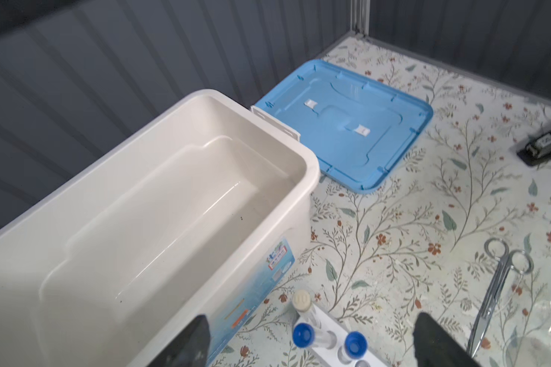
Q1. If the gripper shifted slightly right, as seen from its camera, would its distance to the scissors become larger or smaller?
A1. smaller

Q2. Would swinging the camera right bring the scissors closer to the middle of the image?
A2. yes

